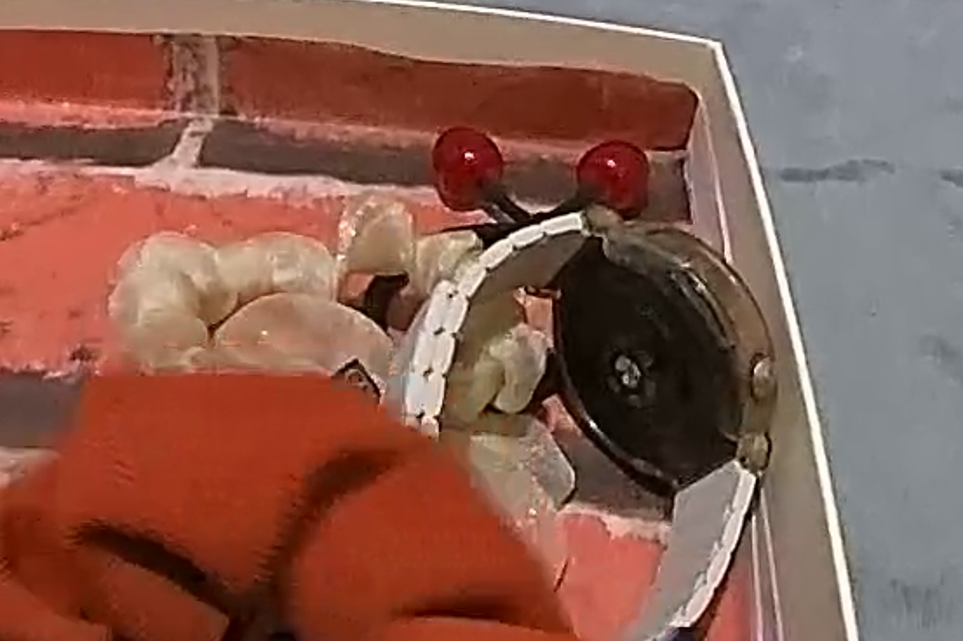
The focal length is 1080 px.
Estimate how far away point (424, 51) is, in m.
0.234
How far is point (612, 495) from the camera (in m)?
0.181
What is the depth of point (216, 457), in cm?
11.4
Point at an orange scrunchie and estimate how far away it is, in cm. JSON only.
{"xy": [204, 511], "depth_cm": 11.1}
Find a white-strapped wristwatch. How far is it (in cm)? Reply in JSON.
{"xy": [667, 378], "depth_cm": 16.4}
